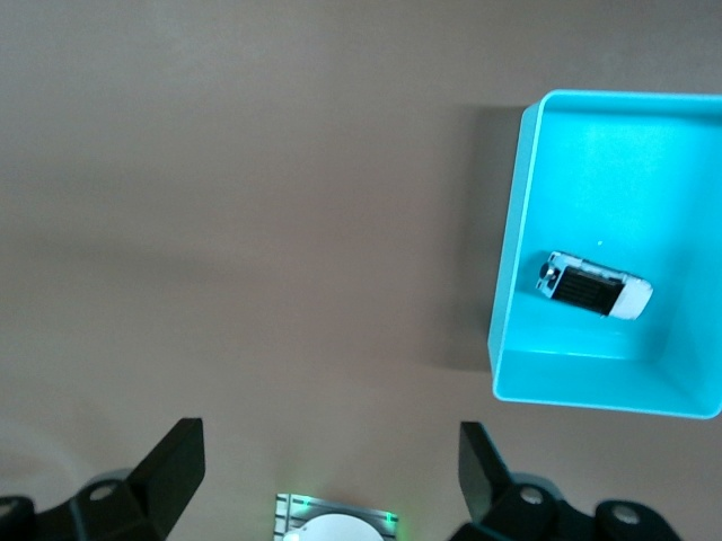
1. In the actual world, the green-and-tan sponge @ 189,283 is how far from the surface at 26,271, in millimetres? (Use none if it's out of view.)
none
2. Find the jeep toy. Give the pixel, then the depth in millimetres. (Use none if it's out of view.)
593,286, 447 millimetres
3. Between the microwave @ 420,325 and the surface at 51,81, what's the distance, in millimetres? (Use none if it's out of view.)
none
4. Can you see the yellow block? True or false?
false
